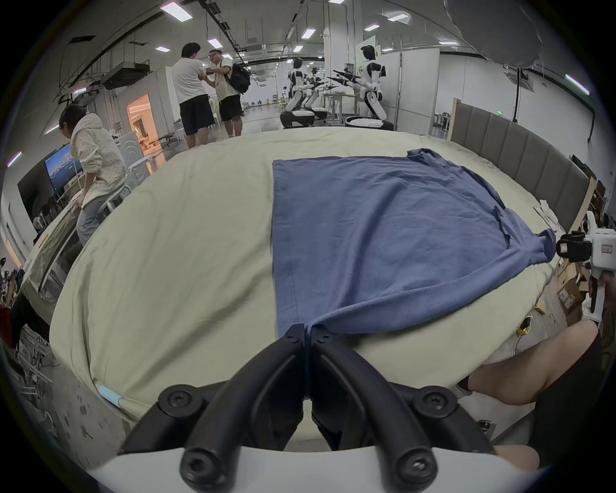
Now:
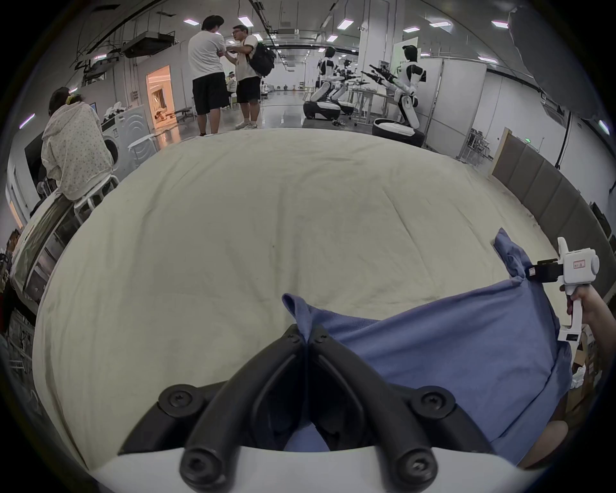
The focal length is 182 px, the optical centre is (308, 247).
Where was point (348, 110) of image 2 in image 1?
[322, 115]
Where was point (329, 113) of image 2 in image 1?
[305, 119]
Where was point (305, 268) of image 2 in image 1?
[297, 173]
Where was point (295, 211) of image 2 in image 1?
[288, 160]
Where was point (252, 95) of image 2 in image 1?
[234, 112]
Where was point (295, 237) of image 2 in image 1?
[290, 166]
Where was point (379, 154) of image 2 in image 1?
[340, 135]
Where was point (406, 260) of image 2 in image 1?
[352, 167]
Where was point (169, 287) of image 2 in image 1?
[223, 190]
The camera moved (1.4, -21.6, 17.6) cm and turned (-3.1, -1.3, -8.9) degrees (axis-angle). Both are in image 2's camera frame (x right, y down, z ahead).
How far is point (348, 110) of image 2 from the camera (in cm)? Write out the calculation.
Same point in image 1: (322, 115)
Lens distortion: too large to triangulate
Estimated depth ≈ 367.2 cm
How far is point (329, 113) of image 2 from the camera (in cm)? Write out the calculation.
Same point in image 1: (305, 119)
Lens distortion: too large to triangulate
Estimated depth ≈ 285.8 cm
